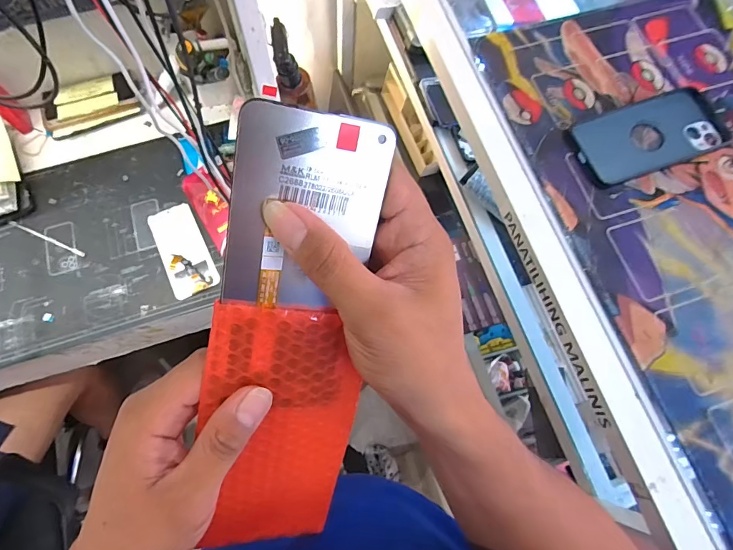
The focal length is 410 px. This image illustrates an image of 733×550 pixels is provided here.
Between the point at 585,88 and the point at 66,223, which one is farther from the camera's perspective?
the point at 66,223

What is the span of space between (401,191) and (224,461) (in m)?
0.159

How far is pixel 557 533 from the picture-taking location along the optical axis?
268mm

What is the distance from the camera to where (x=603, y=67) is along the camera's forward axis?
447 millimetres

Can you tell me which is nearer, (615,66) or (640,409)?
(640,409)

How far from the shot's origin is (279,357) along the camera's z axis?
214 millimetres

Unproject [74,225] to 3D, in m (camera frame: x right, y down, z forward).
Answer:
(-0.499, -0.083, 0.675)

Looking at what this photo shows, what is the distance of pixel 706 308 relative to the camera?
14.83 inches

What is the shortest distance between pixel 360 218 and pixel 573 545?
9.89 inches

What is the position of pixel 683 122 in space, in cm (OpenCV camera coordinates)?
(31.0, -15.0, 42.4)

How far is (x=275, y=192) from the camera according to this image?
0.185 m

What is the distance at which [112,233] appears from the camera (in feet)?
2.198

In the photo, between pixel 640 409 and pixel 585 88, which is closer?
pixel 640 409

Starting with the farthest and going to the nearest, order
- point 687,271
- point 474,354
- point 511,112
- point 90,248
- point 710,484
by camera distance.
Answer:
point 474,354
point 90,248
point 511,112
point 687,271
point 710,484

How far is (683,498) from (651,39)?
0.446 metres

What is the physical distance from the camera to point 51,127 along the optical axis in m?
0.695

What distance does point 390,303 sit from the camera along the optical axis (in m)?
0.180

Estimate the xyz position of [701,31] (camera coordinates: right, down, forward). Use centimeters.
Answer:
(35.8, -26.2, 46.4)

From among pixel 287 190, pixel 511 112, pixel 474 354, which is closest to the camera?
pixel 287 190

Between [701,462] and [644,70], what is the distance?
377 millimetres

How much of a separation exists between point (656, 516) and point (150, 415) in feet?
1.235

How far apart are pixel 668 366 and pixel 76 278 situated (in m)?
0.781

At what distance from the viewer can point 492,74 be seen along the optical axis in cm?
44.1
